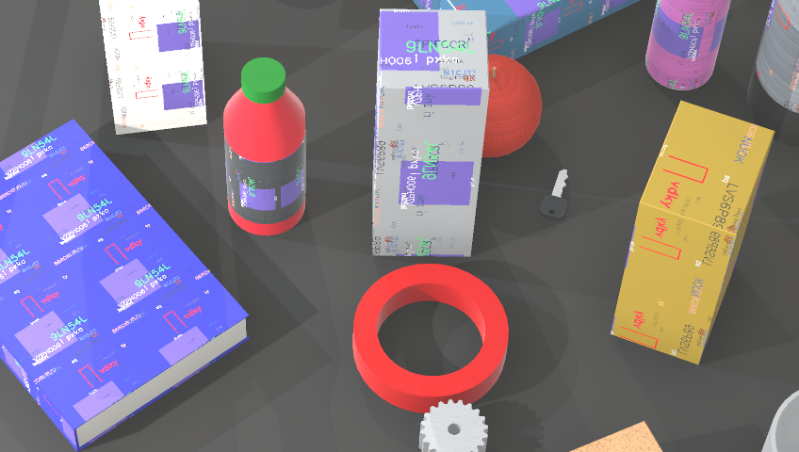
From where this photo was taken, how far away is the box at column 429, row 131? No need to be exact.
146 centimetres.

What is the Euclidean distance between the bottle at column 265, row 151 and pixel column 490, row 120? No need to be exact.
About 18 centimetres.

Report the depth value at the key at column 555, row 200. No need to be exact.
About 162 centimetres.

